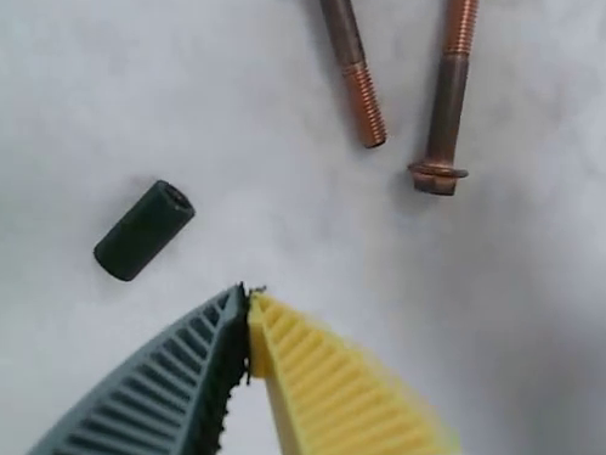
Camera distance of the loose sleeve at (142, 231)? Report lengths in centimetres. Number only. Answer: 19.1
What's the depth of the bolts at (339, 29) in this frame? Report lengths in centimetres. Number only. Answer: 18.7
Distance of the surface at (460, 82) from the lens? Report lengths in centimetres. Number only. Answer: 19.0
